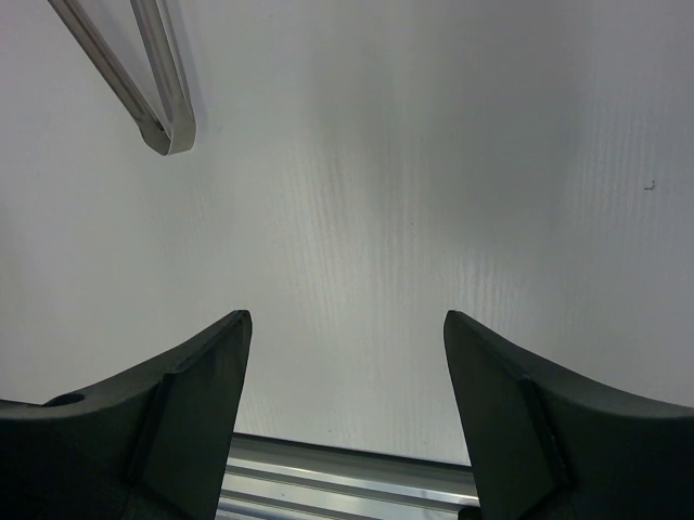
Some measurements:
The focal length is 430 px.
1. What is the distance between the camera and the spot at (558, 239), in cm? Round it. Spell it out.
Twenty-two centimetres
2. What is the distance between the camera and the spot at (554, 394), in cm? Round it. Spell it out.
Eight centimetres
3. What is the distance between the camera and the spot at (270, 301), in cm? Round it. Spell it out.
Twenty-nine centimetres
4. What is the distance between the camera and the spot at (433, 217), in cm? Round it. Spell it out.
Twenty-four centimetres
5. What is the distance between the camera and the spot at (136, 27), in cm? Round it. Spell it out.
Twenty-five centimetres
